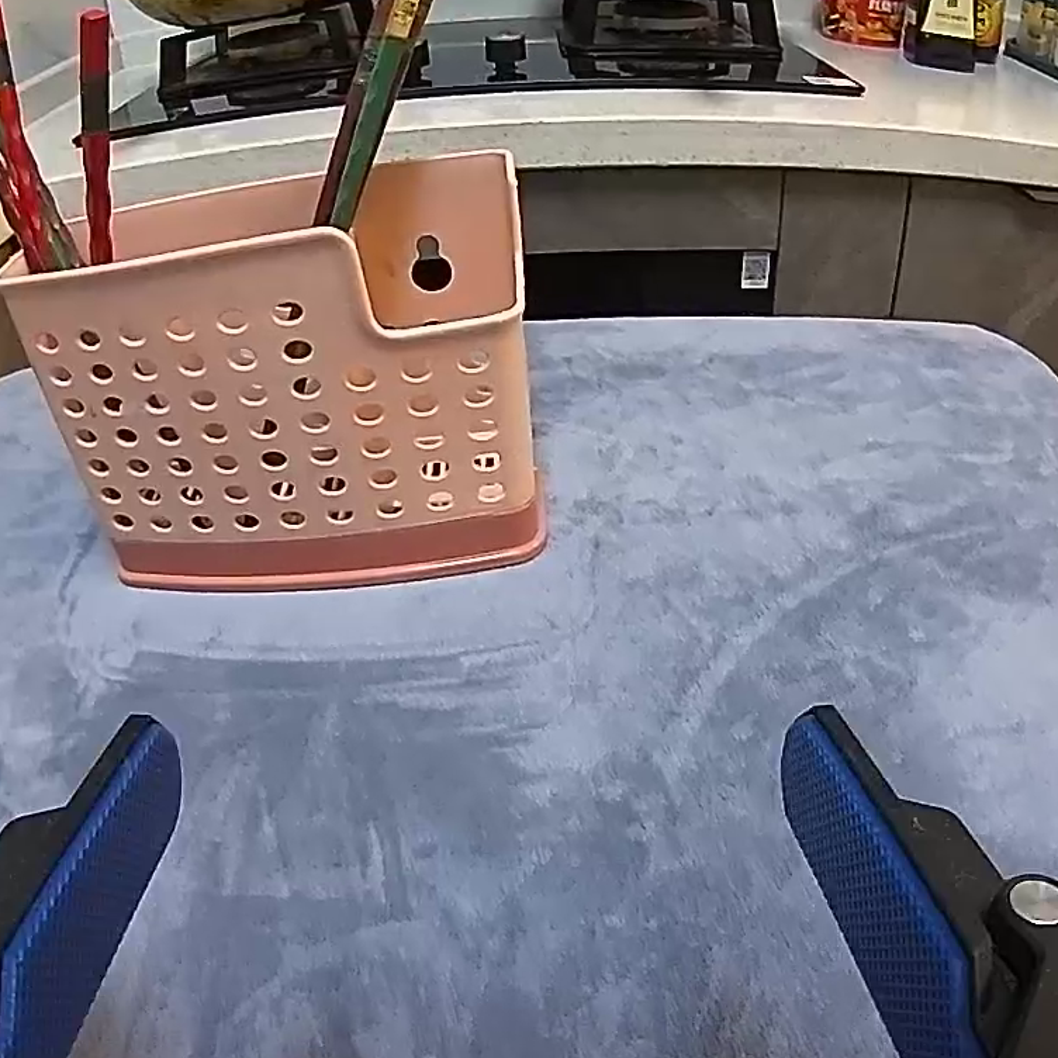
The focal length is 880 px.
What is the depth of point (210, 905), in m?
0.235
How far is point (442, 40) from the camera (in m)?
0.924
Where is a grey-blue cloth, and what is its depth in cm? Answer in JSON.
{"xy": [488, 1047], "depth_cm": 19.6}
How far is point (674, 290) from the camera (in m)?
0.735
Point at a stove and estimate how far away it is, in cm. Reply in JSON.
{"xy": [723, 42], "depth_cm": 79.5}
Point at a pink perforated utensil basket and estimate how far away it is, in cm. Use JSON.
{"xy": [277, 405], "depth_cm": 29.1}
